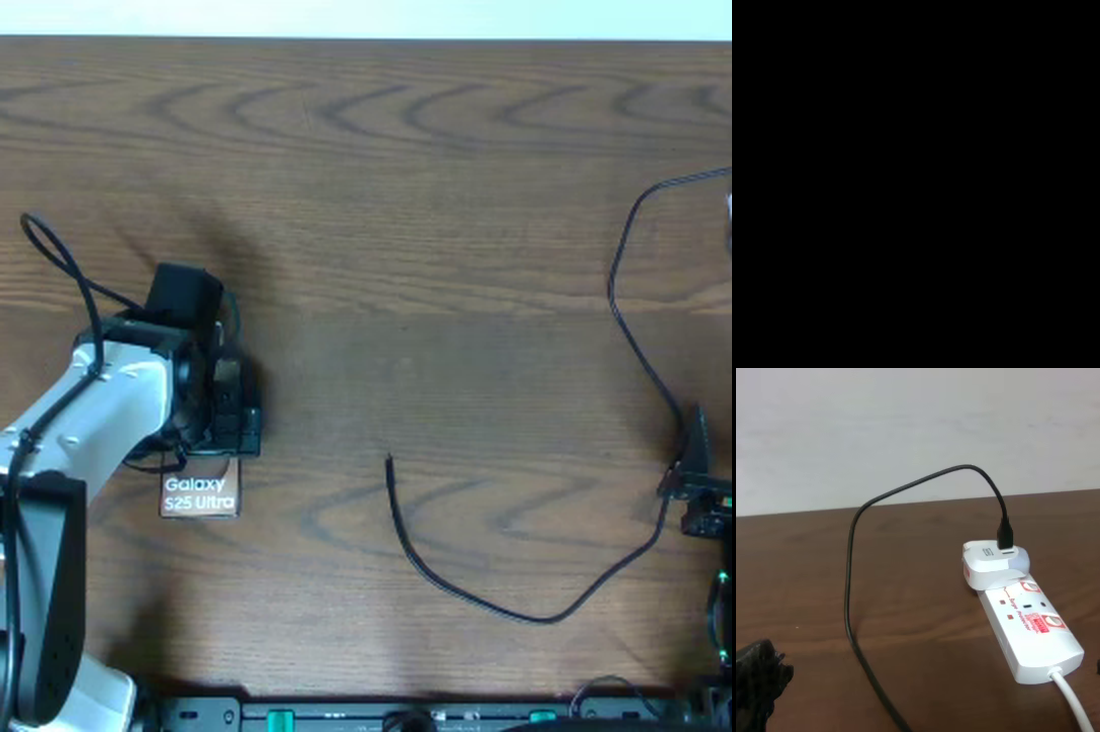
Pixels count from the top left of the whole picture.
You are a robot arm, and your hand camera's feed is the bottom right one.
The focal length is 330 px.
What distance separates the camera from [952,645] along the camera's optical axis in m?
0.312

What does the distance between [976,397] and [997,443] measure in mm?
88

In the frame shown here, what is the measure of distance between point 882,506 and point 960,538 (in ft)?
0.614

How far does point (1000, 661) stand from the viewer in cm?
29.1

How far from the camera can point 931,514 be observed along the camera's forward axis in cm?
56.9

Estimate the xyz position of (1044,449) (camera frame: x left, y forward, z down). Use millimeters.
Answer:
(-235, 597, -188)

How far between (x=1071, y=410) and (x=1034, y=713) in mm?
526

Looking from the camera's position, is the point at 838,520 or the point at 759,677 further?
the point at 838,520

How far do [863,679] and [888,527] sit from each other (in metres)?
0.291

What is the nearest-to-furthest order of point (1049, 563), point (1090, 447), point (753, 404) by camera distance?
point (1049, 563) < point (753, 404) < point (1090, 447)

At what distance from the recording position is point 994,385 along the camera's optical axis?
53.3 centimetres

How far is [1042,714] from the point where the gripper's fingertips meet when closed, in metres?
0.198

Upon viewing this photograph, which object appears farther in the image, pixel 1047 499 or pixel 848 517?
pixel 1047 499

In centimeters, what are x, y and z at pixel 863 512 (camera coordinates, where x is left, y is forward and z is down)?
(9.5, 58.8, -6.7)

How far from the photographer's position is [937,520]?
54.4 centimetres

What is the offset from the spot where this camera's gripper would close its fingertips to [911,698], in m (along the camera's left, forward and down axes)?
(0.010, 0.171, 0.086)

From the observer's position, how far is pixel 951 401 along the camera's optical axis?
538mm

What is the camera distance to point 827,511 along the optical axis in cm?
59.7

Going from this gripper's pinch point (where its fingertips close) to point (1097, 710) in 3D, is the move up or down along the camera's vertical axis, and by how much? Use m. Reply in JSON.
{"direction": "down", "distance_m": 0.090}

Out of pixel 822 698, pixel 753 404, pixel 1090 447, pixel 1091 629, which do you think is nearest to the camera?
pixel 822 698

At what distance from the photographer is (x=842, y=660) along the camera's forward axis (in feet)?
0.999

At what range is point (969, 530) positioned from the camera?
510 mm

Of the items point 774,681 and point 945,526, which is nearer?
point 774,681

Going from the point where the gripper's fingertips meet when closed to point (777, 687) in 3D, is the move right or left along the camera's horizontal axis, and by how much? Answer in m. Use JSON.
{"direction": "left", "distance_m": 0.044}

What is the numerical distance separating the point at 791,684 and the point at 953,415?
464 mm

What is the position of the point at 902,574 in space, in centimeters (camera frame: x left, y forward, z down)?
(1.9, 41.7, 3.1)

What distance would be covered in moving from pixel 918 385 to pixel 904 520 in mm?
217
